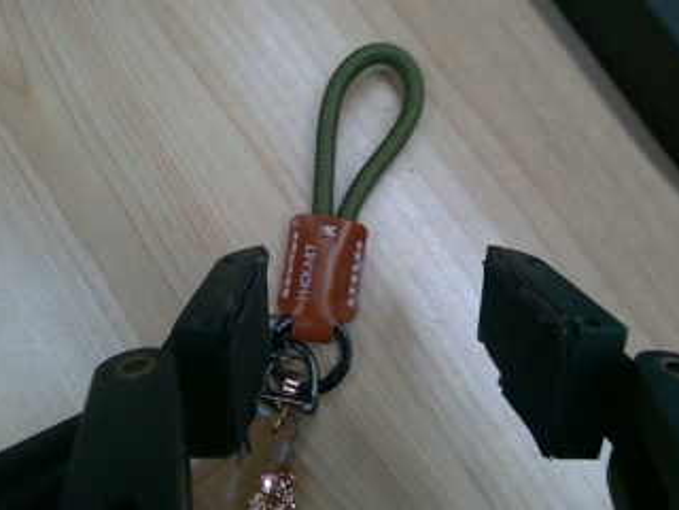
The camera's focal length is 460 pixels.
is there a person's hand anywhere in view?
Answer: No, there's no hand in view.
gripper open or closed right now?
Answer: Open
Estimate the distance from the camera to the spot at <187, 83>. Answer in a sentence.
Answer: Relative to the camera, the spot at <187, 83> sits at a depth of 17 centimeters.
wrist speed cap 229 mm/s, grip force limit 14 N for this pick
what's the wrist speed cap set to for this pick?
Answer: The wrist speed cap is 229 mm/s.
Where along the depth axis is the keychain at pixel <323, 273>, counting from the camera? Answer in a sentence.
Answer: The keychain at pixel <323, 273> appears at a camera distance of 15 centimeters.
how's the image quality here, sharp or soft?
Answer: It's a bit soft and grainy, but the main things are still easy to make out.
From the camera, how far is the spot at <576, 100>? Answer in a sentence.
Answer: From where the picture was taken, the spot at <576, 100> is about 17 centimeters away.
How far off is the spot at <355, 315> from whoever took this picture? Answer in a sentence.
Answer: From where the picture was taken, the spot at <355, 315> is about 15 centimeters away.
